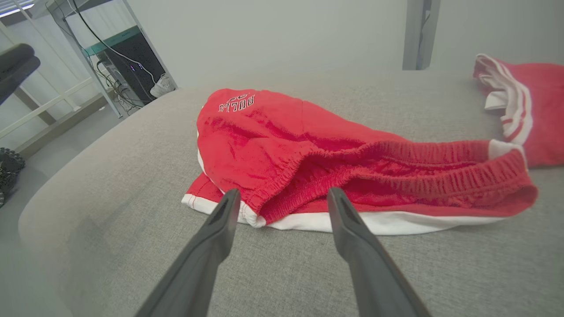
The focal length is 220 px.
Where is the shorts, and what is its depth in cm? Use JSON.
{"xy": [273, 141], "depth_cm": 20.9}
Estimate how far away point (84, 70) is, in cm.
179.0
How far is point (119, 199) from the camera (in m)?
0.28
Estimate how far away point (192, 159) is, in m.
0.28
